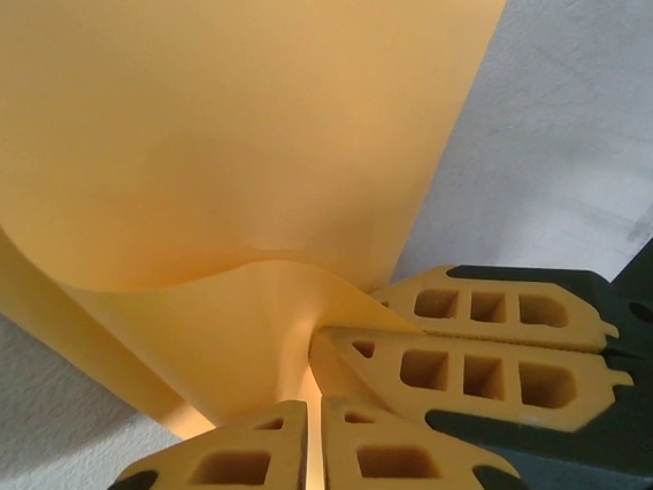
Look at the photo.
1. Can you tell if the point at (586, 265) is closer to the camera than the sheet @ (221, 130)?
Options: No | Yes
No
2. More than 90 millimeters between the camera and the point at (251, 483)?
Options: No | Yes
No
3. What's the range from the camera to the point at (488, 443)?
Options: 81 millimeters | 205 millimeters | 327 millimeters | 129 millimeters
81 millimeters
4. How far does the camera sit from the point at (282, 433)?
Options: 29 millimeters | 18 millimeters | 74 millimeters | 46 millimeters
74 millimeters
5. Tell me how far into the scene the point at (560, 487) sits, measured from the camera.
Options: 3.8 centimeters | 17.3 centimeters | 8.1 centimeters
8.1 centimeters
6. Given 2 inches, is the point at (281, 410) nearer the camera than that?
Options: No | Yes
No
